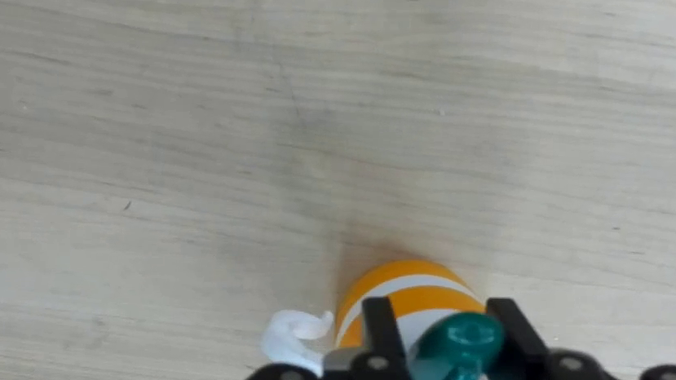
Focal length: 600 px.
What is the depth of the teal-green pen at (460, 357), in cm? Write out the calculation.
True span ≈ 1.9 cm
Edges: (423, 334), (485, 373)
Span in pixels = sqrt((485 - 423)^2 + (373 - 334)^2) = 73 px
Distance = focal length * true span / span in pixels = 600 * 1.9 / 73 = 15.6 cm
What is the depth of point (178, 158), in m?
0.24
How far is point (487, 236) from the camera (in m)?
0.26
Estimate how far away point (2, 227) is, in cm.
24.9
